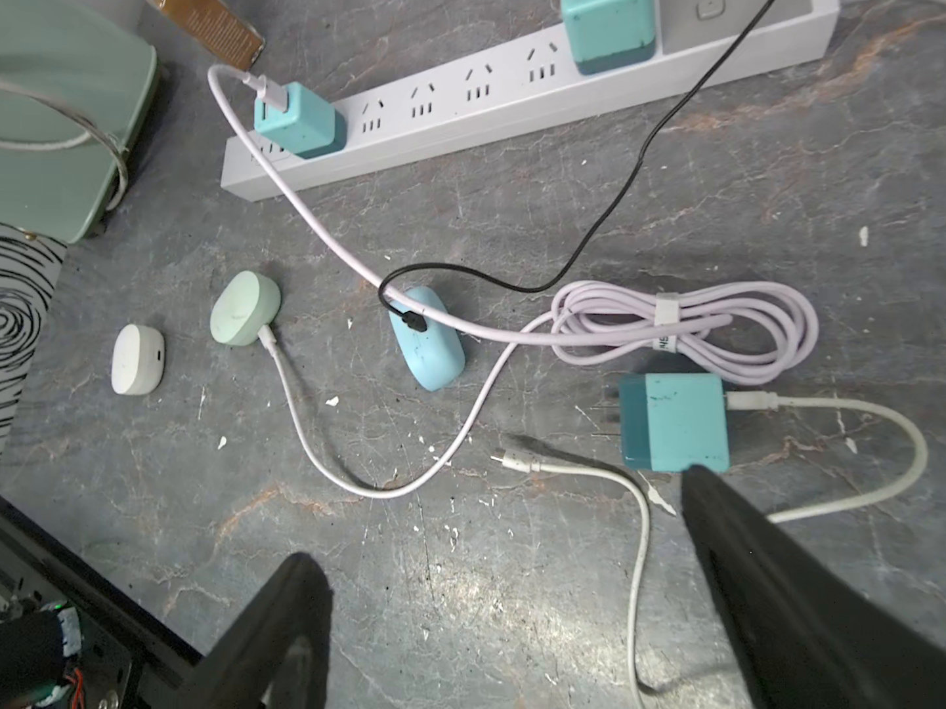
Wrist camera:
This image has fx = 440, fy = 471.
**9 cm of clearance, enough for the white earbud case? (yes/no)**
yes

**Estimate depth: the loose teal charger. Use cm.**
Approximately 21.0 cm.

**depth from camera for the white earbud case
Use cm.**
39.3 cm from the camera.

